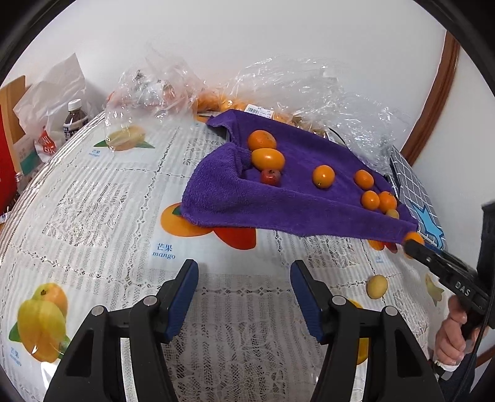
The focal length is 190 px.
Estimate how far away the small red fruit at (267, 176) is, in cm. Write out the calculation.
Physical size ≈ 2.2 cm
Endpoints: (260, 176), (280, 178)
Size in pixels = √((280 - 260)² + (178 - 176)²) = 20 px
Depth = focal length × physical size / size in pixels = 190 × 2.2 / 20 = 20.9 cm
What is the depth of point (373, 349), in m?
0.048
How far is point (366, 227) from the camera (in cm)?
20.0
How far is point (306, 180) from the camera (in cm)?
25.3
